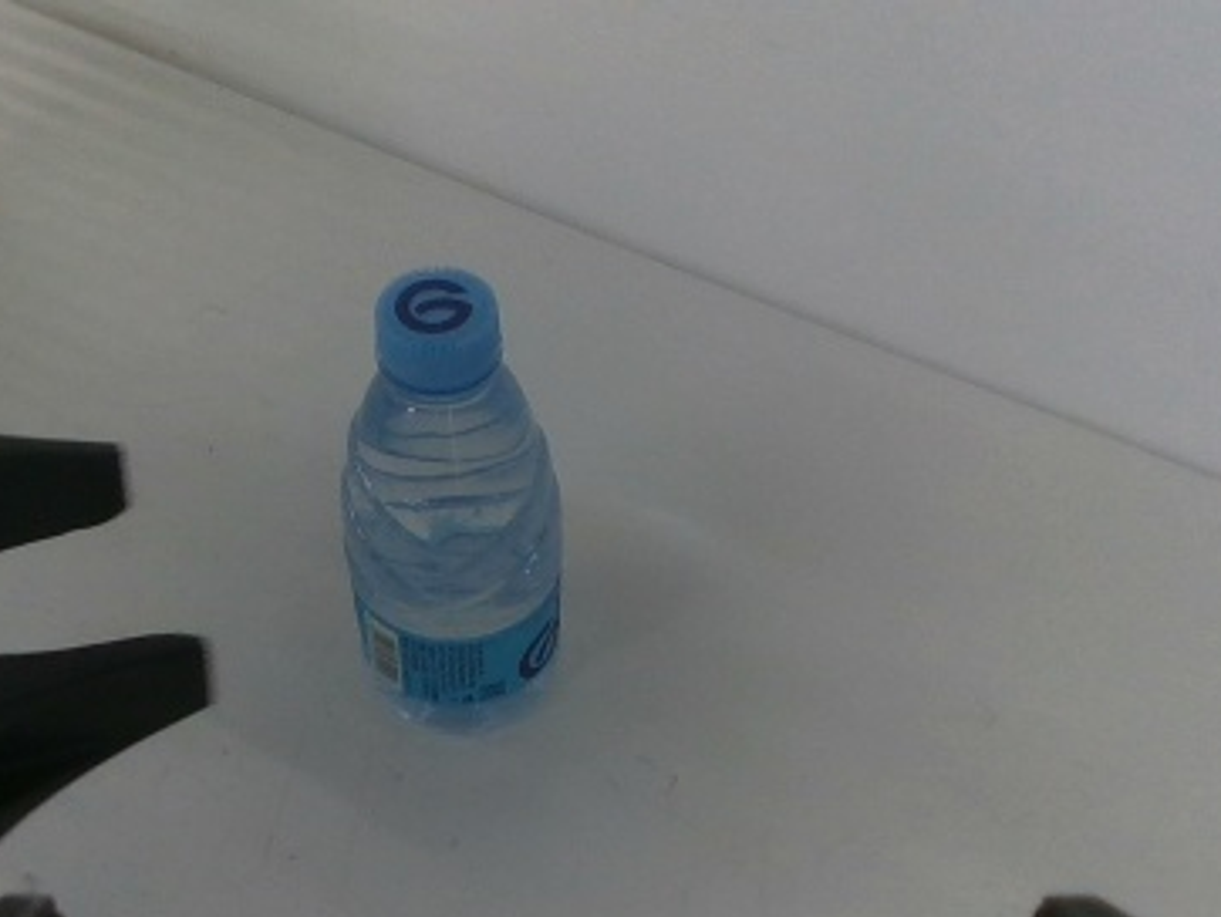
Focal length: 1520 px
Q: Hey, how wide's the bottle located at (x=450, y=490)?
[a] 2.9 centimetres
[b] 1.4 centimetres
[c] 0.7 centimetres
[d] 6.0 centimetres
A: d
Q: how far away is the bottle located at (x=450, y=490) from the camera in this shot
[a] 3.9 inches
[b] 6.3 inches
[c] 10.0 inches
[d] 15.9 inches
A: d
